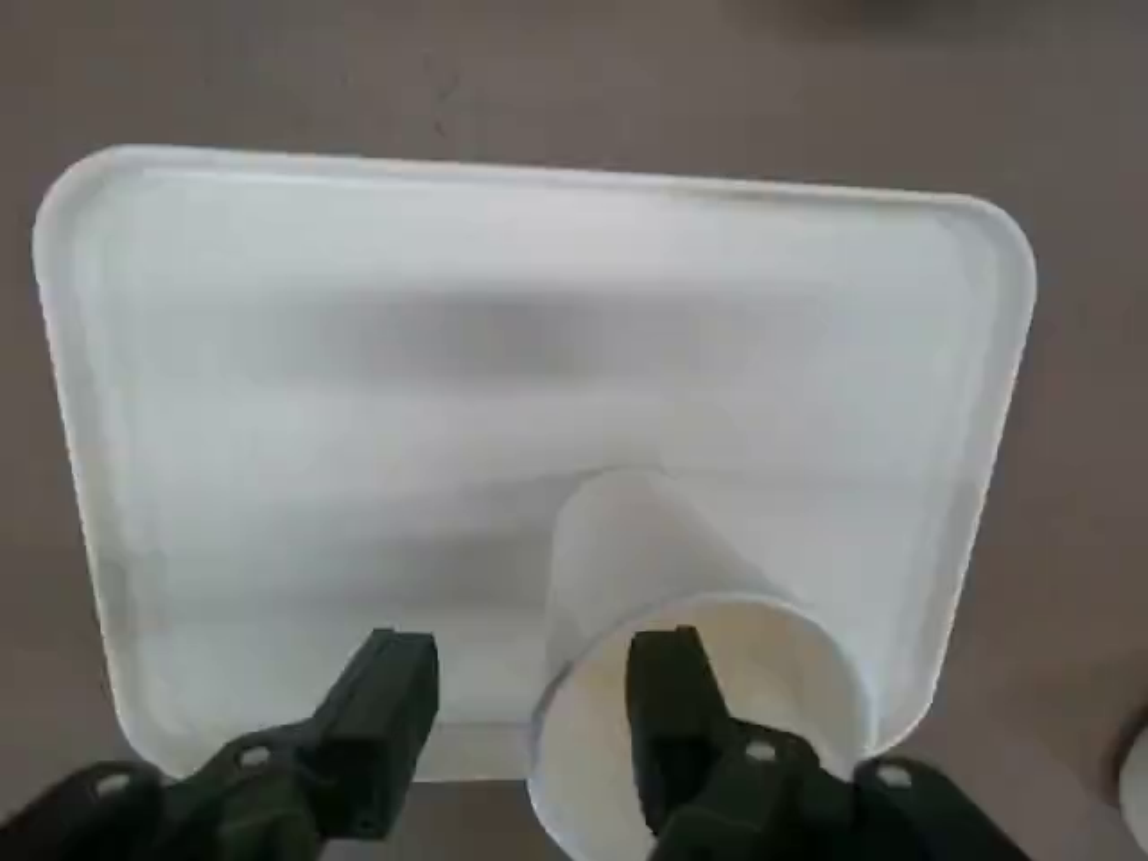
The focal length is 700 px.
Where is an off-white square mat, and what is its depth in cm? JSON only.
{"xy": [361, 359], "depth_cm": 21.8}
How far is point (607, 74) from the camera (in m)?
0.203
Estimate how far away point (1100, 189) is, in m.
0.228
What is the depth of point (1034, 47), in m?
0.213
